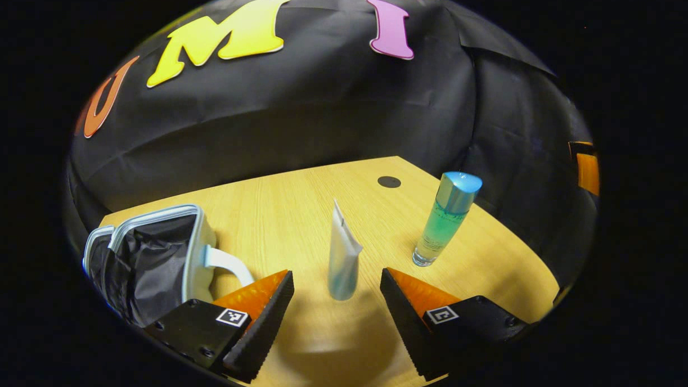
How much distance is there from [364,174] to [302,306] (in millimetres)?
325

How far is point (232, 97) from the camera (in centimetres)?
25.8

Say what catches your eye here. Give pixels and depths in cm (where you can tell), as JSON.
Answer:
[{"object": "wooden table", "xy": [296, 217], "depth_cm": 27.3}, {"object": "blue cap", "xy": [459, 190], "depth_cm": 12.7}, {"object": "silver-blue tube", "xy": [342, 257]}, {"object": "small white suitcase", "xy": [149, 257]}]

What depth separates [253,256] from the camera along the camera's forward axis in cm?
20.5

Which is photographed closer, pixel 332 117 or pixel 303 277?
pixel 303 277

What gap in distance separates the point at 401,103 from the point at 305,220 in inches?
16.89

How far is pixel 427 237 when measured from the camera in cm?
17.8

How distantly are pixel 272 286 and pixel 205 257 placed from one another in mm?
126

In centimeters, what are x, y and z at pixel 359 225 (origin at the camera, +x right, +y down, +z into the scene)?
(2.3, 5.5, 26.1)

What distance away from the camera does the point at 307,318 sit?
0.14m

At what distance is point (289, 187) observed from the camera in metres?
0.35

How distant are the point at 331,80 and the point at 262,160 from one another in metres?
0.26

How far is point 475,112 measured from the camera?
42.5cm

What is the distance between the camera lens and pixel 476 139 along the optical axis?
480mm

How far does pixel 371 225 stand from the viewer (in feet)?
0.86

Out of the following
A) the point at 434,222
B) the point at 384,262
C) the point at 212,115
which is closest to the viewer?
the point at 434,222

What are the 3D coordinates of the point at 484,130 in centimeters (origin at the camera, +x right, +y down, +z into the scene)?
(50.0, -25.8, 44.6)

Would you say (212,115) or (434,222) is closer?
(434,222)
